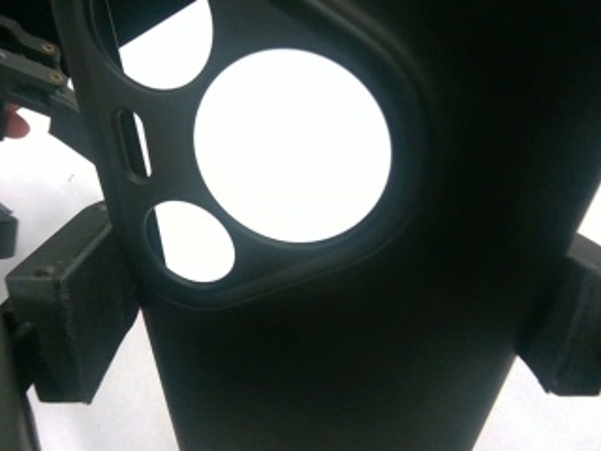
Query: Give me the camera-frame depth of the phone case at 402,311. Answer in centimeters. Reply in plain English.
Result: The distance from the camera to the phone case at 402,311 is 7.9 cm.
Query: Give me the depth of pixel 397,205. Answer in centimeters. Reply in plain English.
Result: The distance from the camera to pixel 397,205 is 7.1 cm.
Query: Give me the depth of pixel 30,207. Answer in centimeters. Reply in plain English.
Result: The distance from the camera to pixel 30,207 is 32.8 cm.
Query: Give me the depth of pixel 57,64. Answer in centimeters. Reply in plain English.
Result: The distance from the camera to pixel 57,64 is 19.3 cm.
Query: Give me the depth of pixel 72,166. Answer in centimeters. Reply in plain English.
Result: The distance from the camera to pixel 72,166 is 34.8 cm.
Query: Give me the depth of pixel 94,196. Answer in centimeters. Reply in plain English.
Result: The distance from the camera to pixel 94,196 is 32.3 cm.
